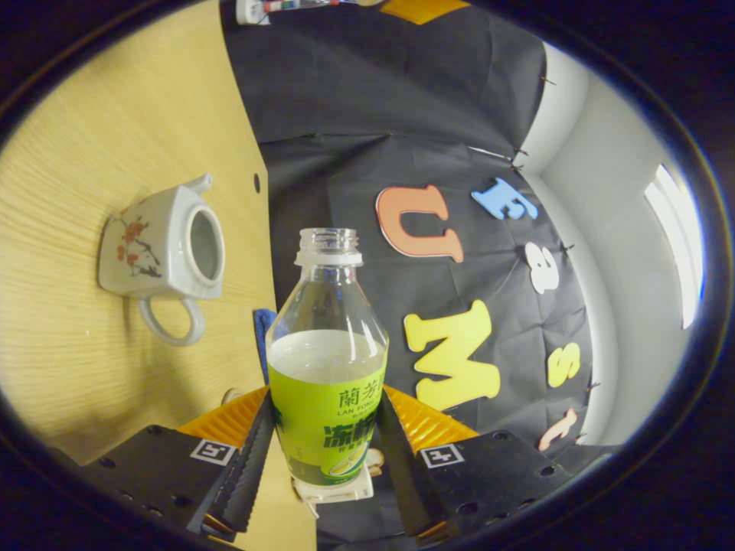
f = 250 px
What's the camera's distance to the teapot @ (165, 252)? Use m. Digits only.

0.087

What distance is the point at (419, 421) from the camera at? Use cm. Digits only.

9.7

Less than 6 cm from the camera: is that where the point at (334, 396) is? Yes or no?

No.

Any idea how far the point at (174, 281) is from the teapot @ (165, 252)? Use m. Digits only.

0.017

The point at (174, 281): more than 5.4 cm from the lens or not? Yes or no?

Yes.

